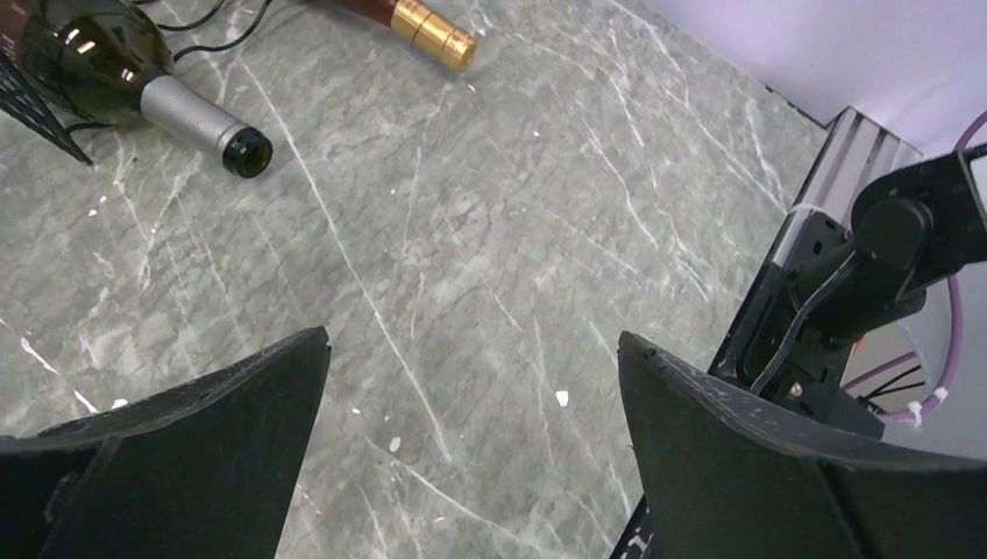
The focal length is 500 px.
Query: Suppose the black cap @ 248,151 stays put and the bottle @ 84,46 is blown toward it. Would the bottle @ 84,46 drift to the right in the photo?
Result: yes
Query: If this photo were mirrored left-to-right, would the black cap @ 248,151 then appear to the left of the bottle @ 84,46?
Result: yes
